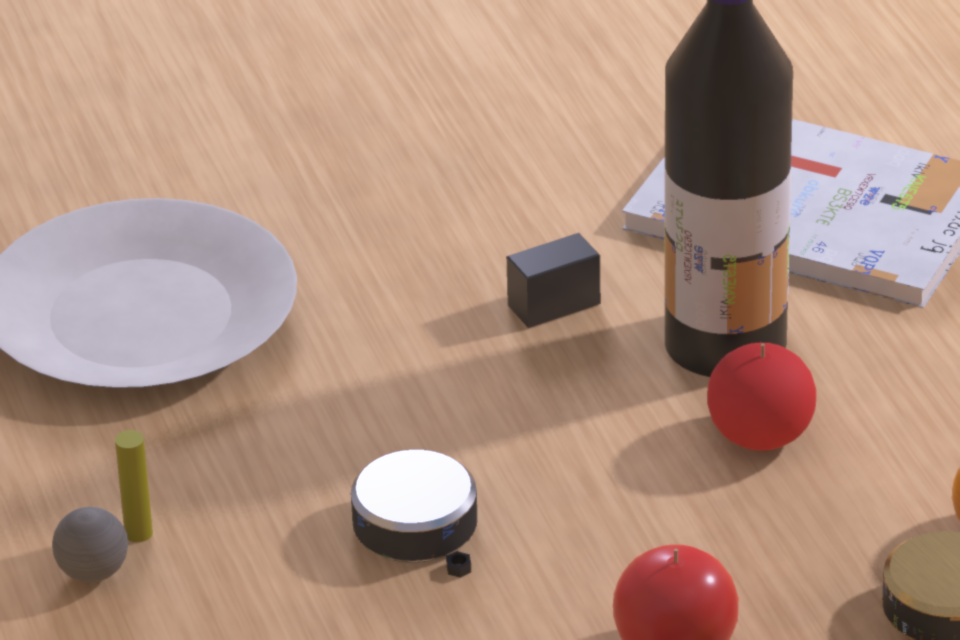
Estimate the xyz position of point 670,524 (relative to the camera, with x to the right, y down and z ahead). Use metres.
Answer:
(0.129, 0.139, 2.776)

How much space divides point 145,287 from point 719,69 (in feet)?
1.623

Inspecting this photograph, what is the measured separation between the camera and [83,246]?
9.949ft

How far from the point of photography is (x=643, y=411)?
287.6 cm

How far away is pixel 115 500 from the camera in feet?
9.227

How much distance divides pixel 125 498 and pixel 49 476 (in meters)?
0.101

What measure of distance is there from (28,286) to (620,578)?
0.579 meters

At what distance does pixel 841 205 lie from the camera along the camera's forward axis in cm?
304.0

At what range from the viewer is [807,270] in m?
2.996

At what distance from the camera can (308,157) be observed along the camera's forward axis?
10.297 feet

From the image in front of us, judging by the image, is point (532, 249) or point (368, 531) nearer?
point (368, 531)

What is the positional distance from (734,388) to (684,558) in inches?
7.99

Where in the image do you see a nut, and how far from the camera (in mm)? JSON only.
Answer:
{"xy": [458, 559], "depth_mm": 2746}

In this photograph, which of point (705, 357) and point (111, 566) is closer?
point (111, 566)

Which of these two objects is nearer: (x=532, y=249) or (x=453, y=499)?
(x=453, y=499)

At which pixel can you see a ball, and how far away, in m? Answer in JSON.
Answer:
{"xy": [89, 544], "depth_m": 2.711}

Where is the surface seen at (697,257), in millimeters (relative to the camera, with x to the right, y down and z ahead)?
(151, -43, 2847)

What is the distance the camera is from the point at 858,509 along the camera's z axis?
278.4cm

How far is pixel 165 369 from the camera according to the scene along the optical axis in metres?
2.916
